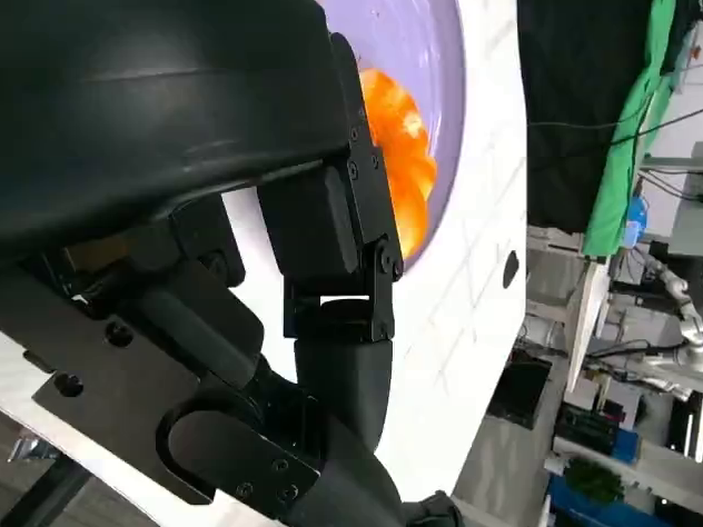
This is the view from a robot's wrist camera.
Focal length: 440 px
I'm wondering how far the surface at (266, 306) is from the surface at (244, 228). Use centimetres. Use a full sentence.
A straight line from the surface at (244, 228) to the surface at (266, 306) would be 4.7 centimeters long.
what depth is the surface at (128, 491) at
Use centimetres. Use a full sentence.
The z-distance from the camera to the surface at (128, 491) is 18.6 centimeters.
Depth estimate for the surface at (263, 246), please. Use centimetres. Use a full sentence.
From the lens, the surface at (263, 246) is about 22.3 centimeters away.
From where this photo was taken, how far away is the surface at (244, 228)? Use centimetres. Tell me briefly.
The scene depth at the surface at (244, 228) is 21.0 centimeters.
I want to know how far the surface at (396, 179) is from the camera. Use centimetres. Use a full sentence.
The photo places the surface at (396, 179) at a depth of 23.4 centimeters.
